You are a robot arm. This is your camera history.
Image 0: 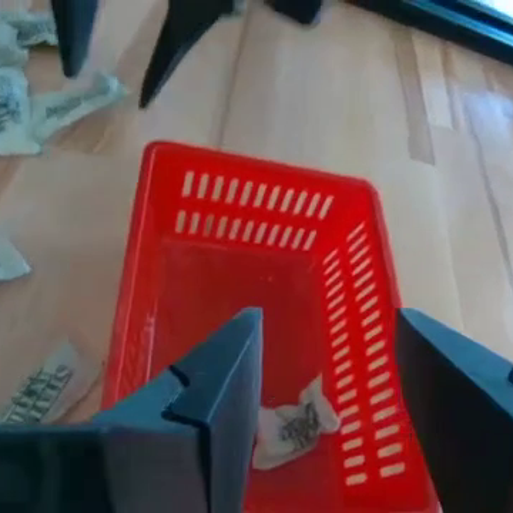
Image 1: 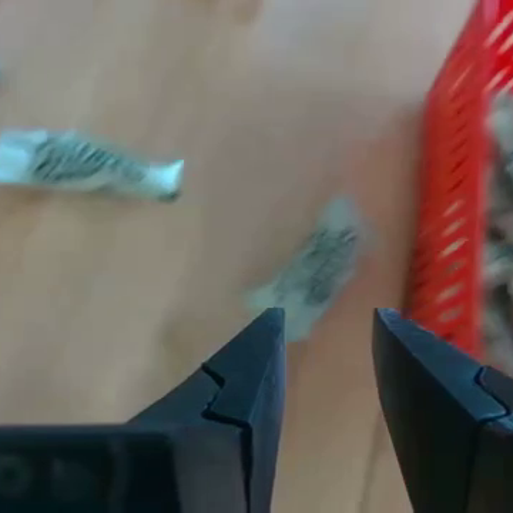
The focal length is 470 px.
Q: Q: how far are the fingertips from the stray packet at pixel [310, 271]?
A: 5.2 centimetres.
